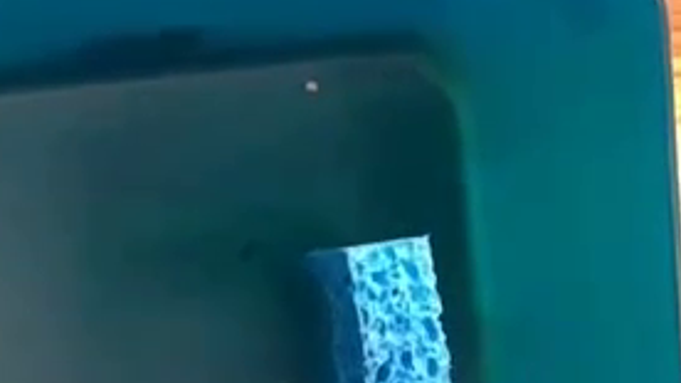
> Give me the depth of the spot at pixel (240, 319). Give it in centimetres.
The depth is 17 centimeters.
> Give me the depth of the spot at pixel (23, 359). Give it in centimetres.
The depth is 16 centimeters.
> Give me the depth of the spot at pixel (294, 364). Give it in centimetres.
The depth is 17 centimeters.
> Give me the depth of the spot at pixel (354, 263). Give it in centimetres.
The depth is 11 centimeters.
> Give me the depth of the spot at pixel (627, 13). Give it in centimetres.
The depth is 12 centimeters.
> Give me the depth of the spot at pixel (618, 147). Give it in centimetres.
The depth is 13 centimeters.
